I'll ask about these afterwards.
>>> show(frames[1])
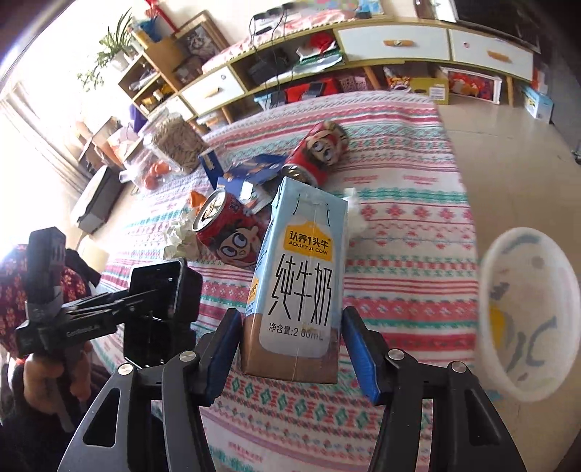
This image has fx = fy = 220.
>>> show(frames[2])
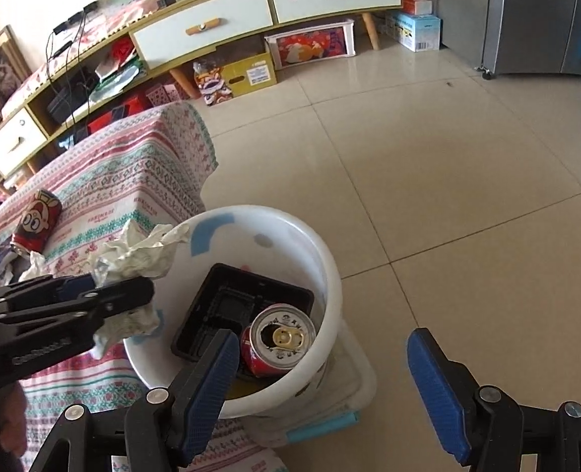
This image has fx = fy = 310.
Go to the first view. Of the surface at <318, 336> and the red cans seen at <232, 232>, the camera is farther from the red cans seen at <232, 232>.
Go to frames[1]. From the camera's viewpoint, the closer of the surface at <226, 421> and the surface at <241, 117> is the surface at <226, 421>.
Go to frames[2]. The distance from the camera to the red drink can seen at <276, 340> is 0.22 meters.
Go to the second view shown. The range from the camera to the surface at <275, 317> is 0.23 meters.
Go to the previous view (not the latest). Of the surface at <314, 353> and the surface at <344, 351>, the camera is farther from the surface at <344, 351>.
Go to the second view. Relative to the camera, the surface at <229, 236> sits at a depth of 0.31 meters.
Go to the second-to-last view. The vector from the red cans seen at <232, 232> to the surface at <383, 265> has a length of 0.14 meters.
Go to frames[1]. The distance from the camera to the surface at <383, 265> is 0.19 meters.
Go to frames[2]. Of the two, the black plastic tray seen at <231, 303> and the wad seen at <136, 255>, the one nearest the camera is the wad.
